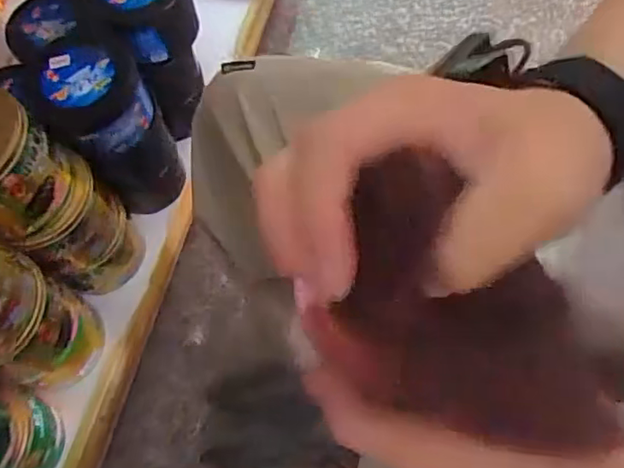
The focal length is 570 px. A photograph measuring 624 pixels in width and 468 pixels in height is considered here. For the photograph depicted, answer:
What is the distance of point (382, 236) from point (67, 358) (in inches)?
27.60

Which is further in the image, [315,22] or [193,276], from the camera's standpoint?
[315,22]

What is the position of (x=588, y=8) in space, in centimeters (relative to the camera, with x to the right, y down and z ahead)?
(59.4, -48.4, 121.7)

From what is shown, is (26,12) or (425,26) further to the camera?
(425,26)

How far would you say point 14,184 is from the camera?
0.588m

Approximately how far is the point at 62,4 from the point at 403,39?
2.169 ft

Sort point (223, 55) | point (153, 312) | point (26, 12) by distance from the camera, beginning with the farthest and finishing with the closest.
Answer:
1. point (223, 55)
2. point (153, 312)
3. point (26, 12)

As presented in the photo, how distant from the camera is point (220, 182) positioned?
631 mm

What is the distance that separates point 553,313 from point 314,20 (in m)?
1.142

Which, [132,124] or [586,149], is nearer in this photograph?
[586,149]

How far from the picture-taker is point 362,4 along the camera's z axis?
1.214 meters

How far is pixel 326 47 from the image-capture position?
116.7cm

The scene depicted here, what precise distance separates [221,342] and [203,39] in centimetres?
57.2

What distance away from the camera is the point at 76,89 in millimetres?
657

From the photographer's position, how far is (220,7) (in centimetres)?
105.5

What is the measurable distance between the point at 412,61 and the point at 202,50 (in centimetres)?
42.3

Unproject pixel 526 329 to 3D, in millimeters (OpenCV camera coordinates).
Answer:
(77, 34, 202)

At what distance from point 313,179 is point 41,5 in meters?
0.832

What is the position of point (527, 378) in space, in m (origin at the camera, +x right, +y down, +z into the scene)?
(0.074, 0.050, 0.194)

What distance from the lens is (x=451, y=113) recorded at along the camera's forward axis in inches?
6.96

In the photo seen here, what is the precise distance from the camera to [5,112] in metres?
0.599

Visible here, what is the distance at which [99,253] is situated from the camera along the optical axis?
75.0 centimetres

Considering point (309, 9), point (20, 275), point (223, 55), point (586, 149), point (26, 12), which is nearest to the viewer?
point (586, 149)
